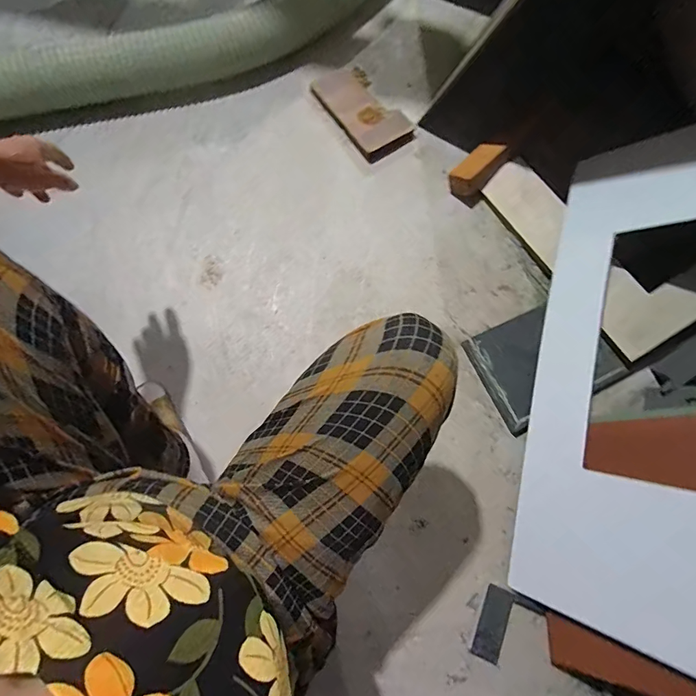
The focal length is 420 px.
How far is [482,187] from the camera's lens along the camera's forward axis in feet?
2.729

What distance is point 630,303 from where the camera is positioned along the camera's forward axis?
0.772m

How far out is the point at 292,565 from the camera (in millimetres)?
387

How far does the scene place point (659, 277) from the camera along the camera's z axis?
0.714 metres

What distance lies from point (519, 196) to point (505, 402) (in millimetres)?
402

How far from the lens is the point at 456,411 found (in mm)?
743

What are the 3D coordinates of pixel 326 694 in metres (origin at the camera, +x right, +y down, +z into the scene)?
(-0.032, 0.507, 0.608)

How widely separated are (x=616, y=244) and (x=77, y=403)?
813mm

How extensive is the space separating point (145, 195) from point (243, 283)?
0.860ft

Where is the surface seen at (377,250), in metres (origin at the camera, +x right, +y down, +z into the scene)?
(0.057, -0.189, 0.808)

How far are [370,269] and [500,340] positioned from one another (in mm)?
275

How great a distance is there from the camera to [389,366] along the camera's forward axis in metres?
0.376

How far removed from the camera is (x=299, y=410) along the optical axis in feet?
1.332

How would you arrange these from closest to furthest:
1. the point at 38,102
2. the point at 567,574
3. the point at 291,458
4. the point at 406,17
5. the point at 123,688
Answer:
the point at 123,688, the point at 291,458, the point at 567,574, the point at 38,102, the point at 406,17

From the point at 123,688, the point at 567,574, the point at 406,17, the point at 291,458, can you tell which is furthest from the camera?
the point at 406,17

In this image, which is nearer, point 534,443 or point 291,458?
point 291,458

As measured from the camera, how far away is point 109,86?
81.0 centimetres

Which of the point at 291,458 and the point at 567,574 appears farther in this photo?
the point at 567,574

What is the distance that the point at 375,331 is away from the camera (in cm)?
39.9

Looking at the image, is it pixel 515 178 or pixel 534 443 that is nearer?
pixel 534 443

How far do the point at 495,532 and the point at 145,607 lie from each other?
59.6 centimetres

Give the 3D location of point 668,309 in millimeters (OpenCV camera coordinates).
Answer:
(568, -68, 736)

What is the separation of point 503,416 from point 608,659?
364 mm
